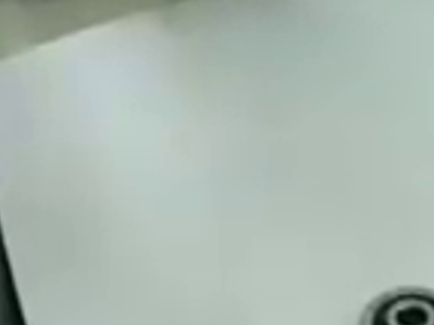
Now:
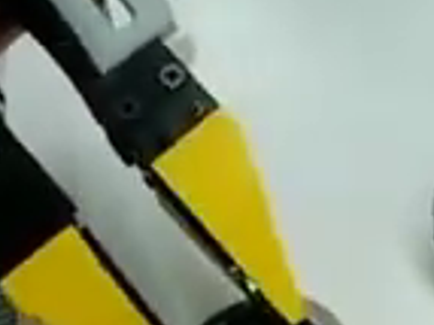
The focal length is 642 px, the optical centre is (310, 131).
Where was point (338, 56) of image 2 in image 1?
[282, 198]
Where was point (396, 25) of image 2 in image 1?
[326, 177]
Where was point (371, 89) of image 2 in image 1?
[308, 230]
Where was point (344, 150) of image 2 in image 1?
[290, 276]
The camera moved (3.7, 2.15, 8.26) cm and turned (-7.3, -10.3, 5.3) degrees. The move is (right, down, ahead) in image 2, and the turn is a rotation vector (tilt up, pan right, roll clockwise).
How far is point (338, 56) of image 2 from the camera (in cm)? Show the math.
Same point in image 1: (282, 198)
Lens distortion: small
With the camera's turn undone = (282, 198) rotated by (7.3, 10.3, -5.3) degrees = (400, 113)
Parallax in x = 400 − 338 = 62 px
Pixels from centre = 400 − 310 = 90 px
Depth = (focal length × move right − pixels from centre × move ahead) ÷ parallax = (642 × 3.7 − 90 × 8.26) ÷ 62 = (2375.4 − 743.4) ÷ 62 = 1632 ÷ 62 = 26.3 cm
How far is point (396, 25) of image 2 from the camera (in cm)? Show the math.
Same point in image 1: (326, 177)
Lens distortion: small
With the camera's turn undone = (326, 177) rotated by (7.3, 10.3, -5.3) degrees = (444, 88)
Parallax in y = 88 − 25 = 63 px
Pixels from centre = 88 − 131 = -43 px
Depth = (focal length × move down − pixels from centre × move ahead) ÷ parallax = (642 × 2.15 − (-43) × 8.26) ÷ 63 = (1380.3 − (-355.18)) ÷ 63 = 1735.48 ÷ 63 = 27.5 cm
